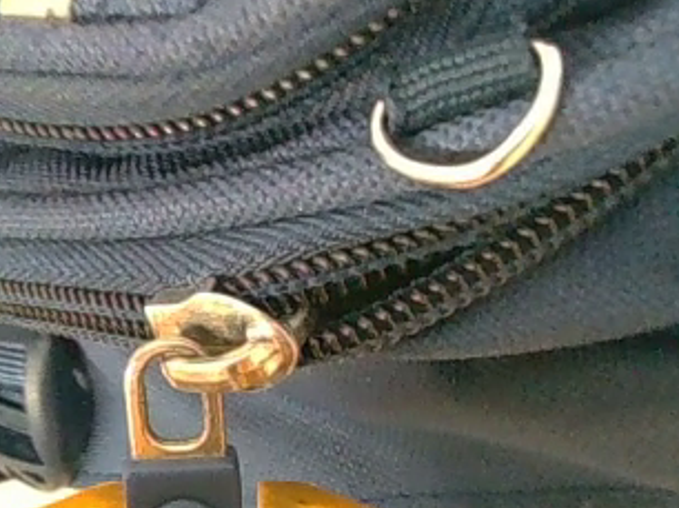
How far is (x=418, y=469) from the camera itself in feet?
0.447

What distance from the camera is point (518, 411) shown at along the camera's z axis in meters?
0.122

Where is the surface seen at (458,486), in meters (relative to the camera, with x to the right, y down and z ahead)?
(0.017, 0.034, 0.135)

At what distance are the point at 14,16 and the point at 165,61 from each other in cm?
1.9

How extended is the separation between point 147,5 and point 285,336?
0.035 meters

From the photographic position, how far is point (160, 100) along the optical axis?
8.4 cm

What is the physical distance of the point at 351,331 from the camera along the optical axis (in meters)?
0.091

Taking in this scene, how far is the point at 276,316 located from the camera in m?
0.089

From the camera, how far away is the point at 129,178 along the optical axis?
0.312 ft

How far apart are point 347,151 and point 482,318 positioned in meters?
0.025

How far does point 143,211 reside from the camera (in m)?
0.093

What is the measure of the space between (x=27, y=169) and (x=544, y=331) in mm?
63

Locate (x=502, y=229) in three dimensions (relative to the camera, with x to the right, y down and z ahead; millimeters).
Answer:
(15, -2, 87)

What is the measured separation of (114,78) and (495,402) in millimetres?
68

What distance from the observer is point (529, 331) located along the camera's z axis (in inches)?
3.91

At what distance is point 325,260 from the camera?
0.087m

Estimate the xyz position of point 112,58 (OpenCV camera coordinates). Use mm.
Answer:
(-22, -19, 82)
